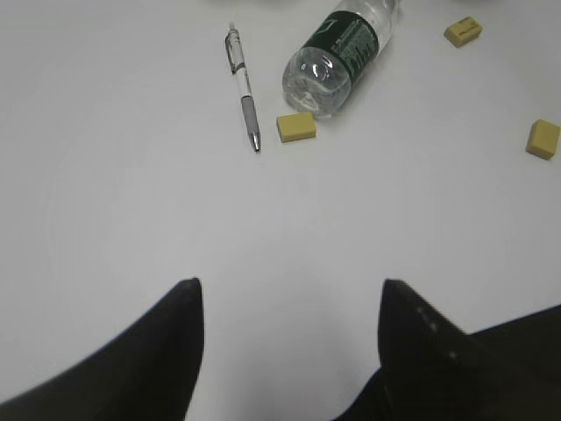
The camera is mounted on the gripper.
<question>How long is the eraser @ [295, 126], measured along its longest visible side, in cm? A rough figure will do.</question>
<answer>3</answer>
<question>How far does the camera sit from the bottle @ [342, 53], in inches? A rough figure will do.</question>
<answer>14</answer>
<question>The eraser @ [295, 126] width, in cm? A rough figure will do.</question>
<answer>2</answer>
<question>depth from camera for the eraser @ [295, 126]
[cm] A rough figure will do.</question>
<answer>38</answer>
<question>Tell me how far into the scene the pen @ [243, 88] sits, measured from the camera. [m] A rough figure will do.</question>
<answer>0.39</answer>
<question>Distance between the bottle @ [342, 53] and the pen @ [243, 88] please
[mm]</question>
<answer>94</answer>
